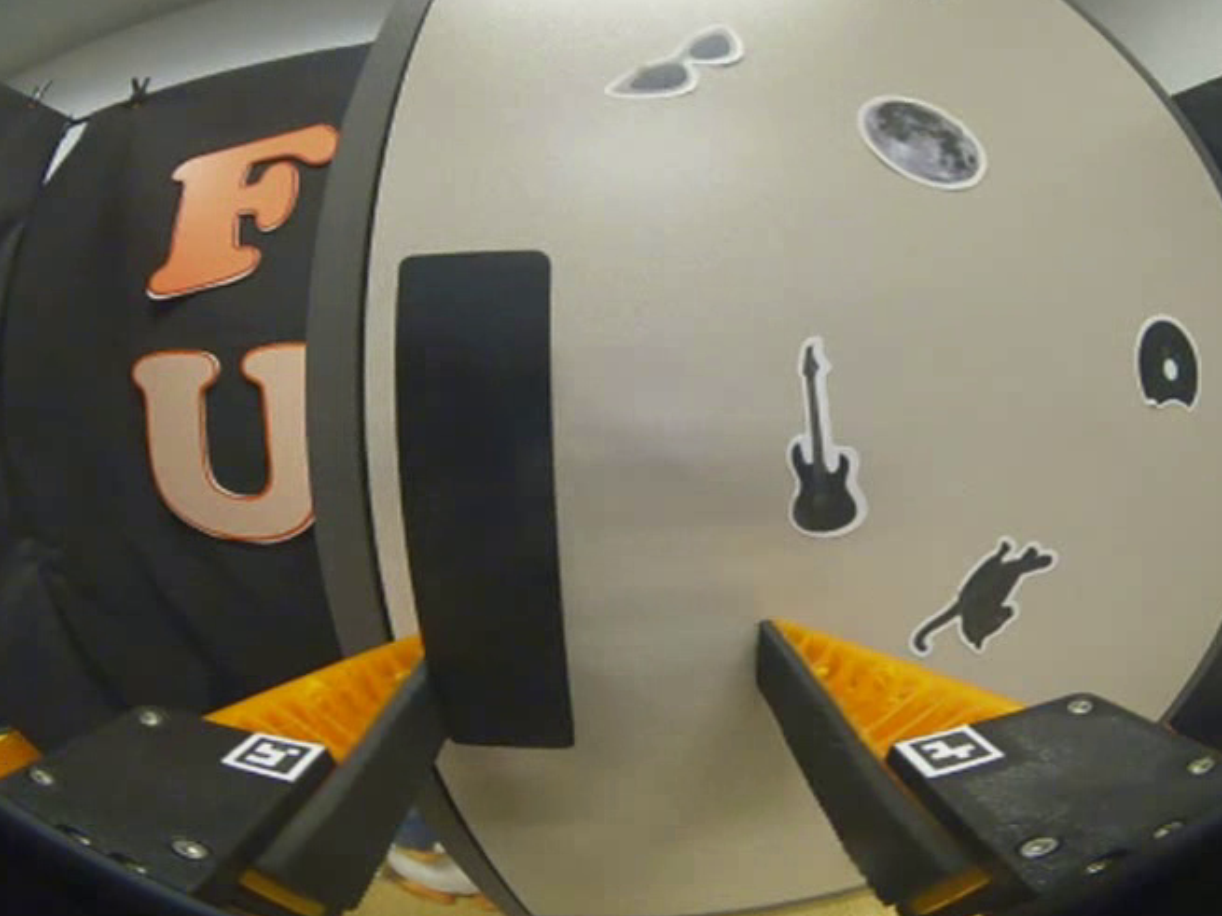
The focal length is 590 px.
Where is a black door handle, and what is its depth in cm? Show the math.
Pixel: (474, 495)
Edge pixels: (402, 506), (555, 499)
Span in pixels = sqrt((555 - 402)^2 + (506 - 499)^2) = 153 px
Real span ≈ 3.3 cm
Distance = focal length * real span / span in pixels = 590 * 3.3 / 153 = 12.7 cm
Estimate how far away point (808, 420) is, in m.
0.160
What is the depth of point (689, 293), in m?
0.162
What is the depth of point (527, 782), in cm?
14.3
